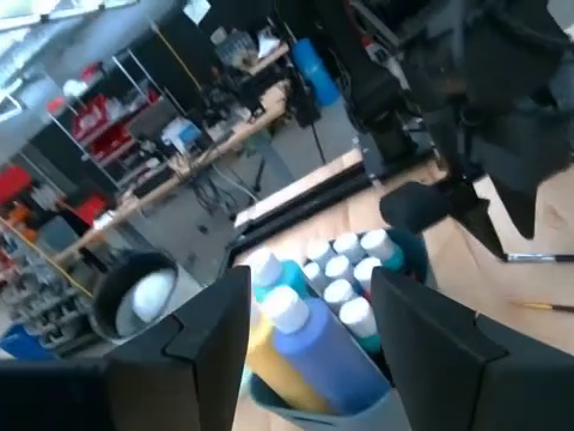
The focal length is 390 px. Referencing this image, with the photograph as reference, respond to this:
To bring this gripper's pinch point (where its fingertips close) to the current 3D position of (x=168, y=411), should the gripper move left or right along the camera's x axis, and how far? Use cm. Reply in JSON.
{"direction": "left", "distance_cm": 2.3}

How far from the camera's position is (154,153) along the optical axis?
2.70 meters

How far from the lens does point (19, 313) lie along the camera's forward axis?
293.6cm

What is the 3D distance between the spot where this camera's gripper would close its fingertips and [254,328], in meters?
0.22

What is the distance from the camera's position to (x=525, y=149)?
0.28m

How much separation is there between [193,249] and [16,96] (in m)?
3.20

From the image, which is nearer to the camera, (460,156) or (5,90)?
(460,156)

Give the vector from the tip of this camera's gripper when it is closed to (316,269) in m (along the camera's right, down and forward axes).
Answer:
(0.022, 0.035, 0.284)

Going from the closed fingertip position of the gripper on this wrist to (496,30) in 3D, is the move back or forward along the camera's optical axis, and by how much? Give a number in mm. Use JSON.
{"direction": "forward", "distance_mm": 129}

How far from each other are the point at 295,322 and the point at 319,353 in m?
0.03

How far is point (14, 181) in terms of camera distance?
2.57 meters

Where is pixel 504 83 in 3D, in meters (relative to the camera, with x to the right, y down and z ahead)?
(0.136, -0.083, 0.244)

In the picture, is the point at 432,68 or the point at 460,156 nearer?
the point at 432,68

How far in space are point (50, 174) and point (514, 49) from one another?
564.1 centimetres

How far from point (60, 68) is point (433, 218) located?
17.496ft

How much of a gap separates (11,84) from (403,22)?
18.277ft

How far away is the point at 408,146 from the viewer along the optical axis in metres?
0.65

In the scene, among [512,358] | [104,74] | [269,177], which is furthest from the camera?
[104,74]

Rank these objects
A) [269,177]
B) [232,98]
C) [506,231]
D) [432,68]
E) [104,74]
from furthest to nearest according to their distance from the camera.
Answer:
[104,74], [269,177], [232,98], [506,231], [432,68]

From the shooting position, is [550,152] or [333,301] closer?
[550,152]

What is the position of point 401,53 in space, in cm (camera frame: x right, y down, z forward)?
(8.7, -12.4, 29.7)

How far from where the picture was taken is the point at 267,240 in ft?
2.43

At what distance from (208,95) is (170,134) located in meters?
0.38

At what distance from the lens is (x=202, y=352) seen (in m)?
0.06

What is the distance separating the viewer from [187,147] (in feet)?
7.47

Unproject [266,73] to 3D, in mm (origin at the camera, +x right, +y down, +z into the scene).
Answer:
(-115, -770, 2105)

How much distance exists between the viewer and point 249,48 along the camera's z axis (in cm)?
417.6
